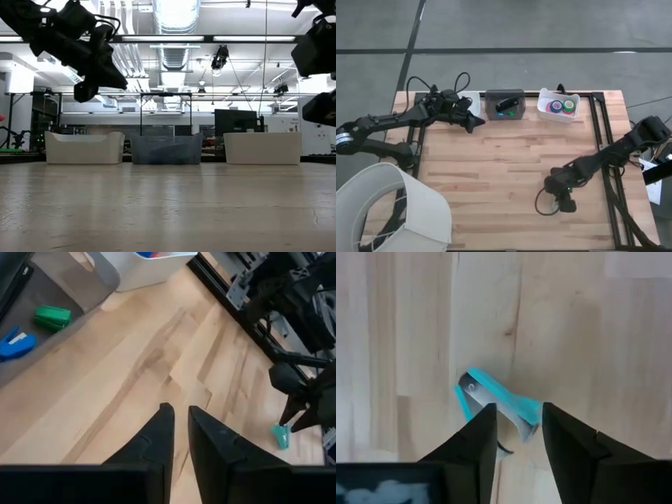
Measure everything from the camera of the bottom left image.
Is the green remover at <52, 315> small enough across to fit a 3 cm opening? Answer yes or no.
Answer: No.
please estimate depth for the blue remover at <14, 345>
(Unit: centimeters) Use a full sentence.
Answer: The blue remover at <14, 345> appears at a camera distance of 25.2 cm.
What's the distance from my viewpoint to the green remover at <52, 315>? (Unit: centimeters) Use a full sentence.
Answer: Seen from the camera, the green remover at <52, 315> lies at a depth of 28.8 cm.
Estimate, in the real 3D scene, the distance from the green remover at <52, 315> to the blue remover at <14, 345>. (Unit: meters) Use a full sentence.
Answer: As the crow flies, the green remover at <52, 315> to the blue remover at <14, 345> is 0.060 m.
